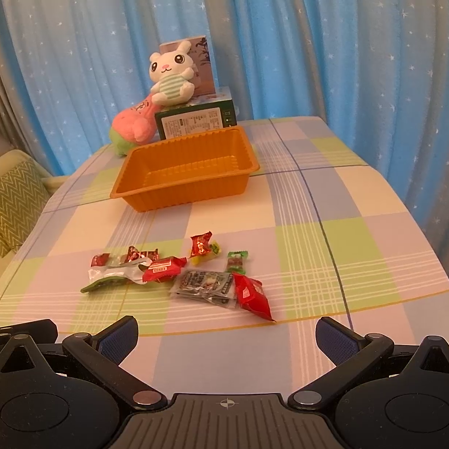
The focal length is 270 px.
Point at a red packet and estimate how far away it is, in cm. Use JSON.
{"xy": [250, 296], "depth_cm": 30.0}
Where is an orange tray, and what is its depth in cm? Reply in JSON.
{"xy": [206, 165], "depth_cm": 60.4}
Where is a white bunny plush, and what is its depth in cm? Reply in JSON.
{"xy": [171, 70], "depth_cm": 57.8}
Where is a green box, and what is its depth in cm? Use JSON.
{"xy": [204, 113], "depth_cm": 62.2}
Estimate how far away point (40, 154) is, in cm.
128.4
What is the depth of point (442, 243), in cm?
99.8
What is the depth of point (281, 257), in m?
0.377
